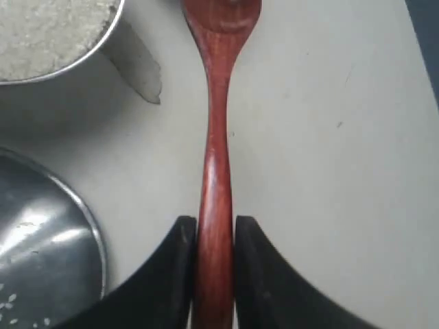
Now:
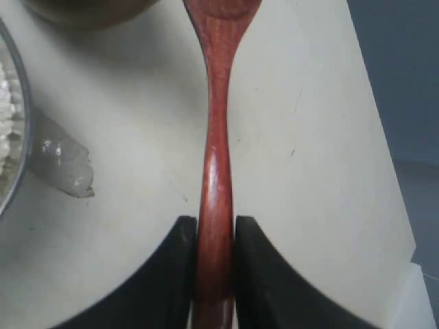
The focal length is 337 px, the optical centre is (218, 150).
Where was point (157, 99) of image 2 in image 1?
hidden
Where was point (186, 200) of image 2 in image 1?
[234, 134]
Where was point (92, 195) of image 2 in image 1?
[159, 103]
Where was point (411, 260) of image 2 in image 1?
out of view
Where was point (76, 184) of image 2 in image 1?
[148, 90]
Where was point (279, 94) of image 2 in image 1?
[329, 64]
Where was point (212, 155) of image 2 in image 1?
moved
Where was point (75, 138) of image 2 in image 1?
[152, 54]
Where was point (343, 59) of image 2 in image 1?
[398, 47]
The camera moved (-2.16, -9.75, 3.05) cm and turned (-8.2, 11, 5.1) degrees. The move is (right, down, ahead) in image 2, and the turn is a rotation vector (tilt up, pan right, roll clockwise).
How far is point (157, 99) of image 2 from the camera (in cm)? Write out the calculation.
In image 1: hidden, so can't triangulate
Estimated depth ≈ 24.3 cm
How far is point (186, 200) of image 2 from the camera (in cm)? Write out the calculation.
In image 1: (234, 134)
Lens distortion: small
Corrected for the turn = (234, 134) rotated by (8.2, -11, -5.1) degrees = (165, 86)
Shift in y = 86 − 200 = -114 px
Pixels from centre = 86 − 150 = -64 px
Depth = (focal length × move down − pixels from centre × move ahead) ÷ shift = (337 × (-9.75) − (-64) × 3.05) ÷ (-114) = (-3285.75 − (-195.2)) ÷ (-114) = -3090.55 ÷ (-114) = 27.1 cm
